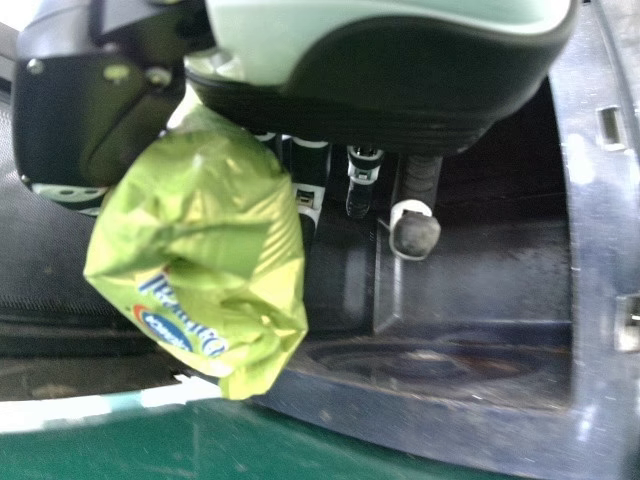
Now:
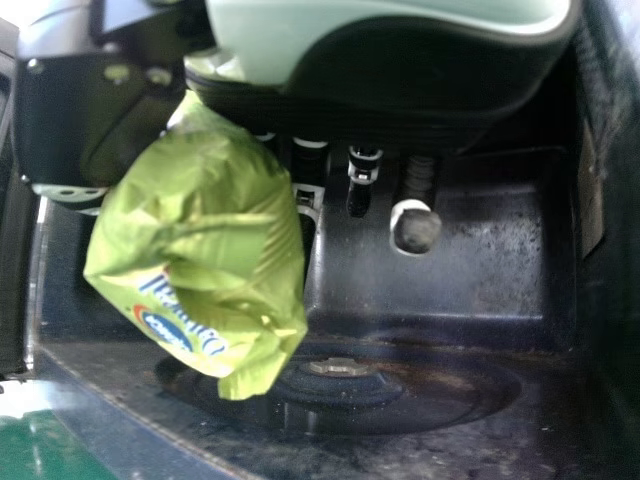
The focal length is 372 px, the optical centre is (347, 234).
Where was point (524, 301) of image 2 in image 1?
[558, 310]
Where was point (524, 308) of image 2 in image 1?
[558, 315]
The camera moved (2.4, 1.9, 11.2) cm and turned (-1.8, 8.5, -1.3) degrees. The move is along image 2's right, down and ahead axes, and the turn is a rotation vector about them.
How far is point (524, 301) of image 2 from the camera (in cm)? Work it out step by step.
Same point in image 1: (558, 310)
Lens distortion: too large to triangulate
Depth by eye: about 29.1 cm
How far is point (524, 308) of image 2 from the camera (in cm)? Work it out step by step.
Same point in image 1: (558, 315)
Lens distortion: too large to triangulate
Depth by eye: about 28.9 cm
